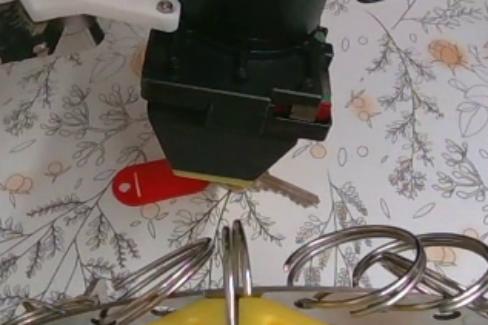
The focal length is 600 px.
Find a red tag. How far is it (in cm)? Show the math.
Position in the image: (145, 184)
Edges: (155, 161), (163, 199)
Apparent span = sqrt((163 - 155)**2 + (199 - 161)**2) = 39 px
True span ~ 1.9 cm
Distance = focal length * true span / apparent span = 600 * 1.9 / 39 = 29.2 cm
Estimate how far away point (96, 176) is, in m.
0.298
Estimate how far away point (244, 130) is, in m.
0.205
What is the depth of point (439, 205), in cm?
28.7
